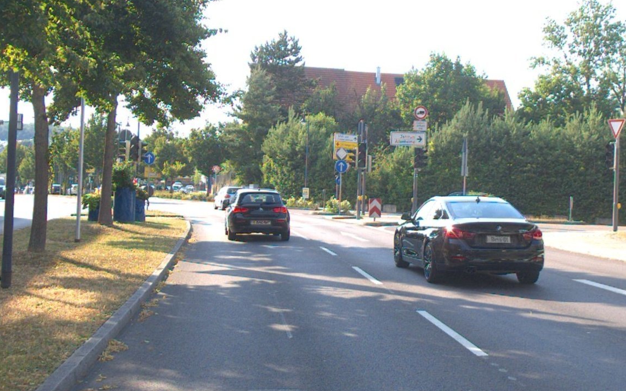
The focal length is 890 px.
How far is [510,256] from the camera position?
43.8 feet

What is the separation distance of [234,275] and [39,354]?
8262 millimetres

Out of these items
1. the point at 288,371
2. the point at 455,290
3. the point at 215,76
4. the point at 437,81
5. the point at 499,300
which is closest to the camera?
the point at 288,371

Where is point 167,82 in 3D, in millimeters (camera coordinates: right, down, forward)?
(-4459, -3305, 27020)

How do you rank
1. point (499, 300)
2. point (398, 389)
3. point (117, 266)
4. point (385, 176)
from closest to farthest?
point (398, 389) < point (499, 300) < point (117, 266) < point (385, 176)

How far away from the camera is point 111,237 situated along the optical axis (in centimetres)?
2413

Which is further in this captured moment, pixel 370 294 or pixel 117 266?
pixel 117 266

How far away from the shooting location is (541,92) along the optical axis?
3089 inches

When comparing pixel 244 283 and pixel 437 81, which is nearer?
pixel 244 283

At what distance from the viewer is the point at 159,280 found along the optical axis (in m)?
13.8

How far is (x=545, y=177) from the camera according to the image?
56294mm

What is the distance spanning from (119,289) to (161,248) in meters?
7.54

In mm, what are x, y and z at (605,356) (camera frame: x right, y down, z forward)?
(2782, 1460, 8464)

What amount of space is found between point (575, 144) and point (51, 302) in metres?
48.3

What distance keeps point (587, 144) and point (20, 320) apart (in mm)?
49615

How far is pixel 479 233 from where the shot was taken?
1355 cm

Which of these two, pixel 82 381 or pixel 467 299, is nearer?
pixel 82 381

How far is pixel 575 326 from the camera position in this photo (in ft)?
33.6

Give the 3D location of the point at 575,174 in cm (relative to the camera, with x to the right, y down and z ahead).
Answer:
(1639, -124, 5536)

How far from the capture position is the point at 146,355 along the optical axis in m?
8.09

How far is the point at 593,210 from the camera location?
54868mm

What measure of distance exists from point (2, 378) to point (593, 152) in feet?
170

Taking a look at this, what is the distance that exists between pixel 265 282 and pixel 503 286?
385 centimetres
